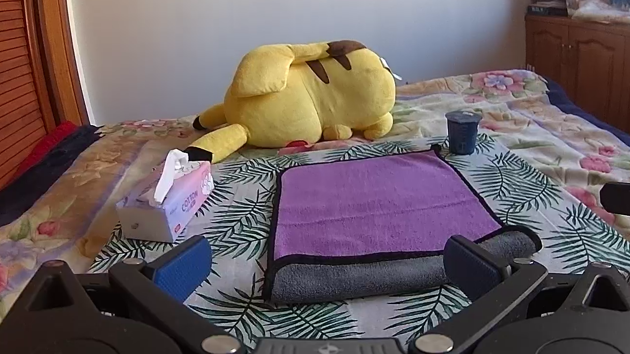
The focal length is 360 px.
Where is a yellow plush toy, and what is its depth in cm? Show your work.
Position in the image: (287, 93)
Opposite edges: (280, 45), (293, 141)
Apparent size = sqrt((293 - 280)^2 + (141 - 45)^2) = 97 px
Real size: about 21.5 cm
Distance = focal length * real size / apparent size = 360 * 21.5 / 97 = 79.8 cm
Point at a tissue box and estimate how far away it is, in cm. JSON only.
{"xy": [160, 222], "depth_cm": 42.5}
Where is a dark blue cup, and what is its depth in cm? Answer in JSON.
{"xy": [462, 122], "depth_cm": 60.0}
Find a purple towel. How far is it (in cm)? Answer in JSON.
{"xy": [363, 212], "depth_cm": 47.1}
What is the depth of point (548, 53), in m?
1.609
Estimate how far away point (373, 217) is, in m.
0.460
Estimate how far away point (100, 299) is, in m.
0.082
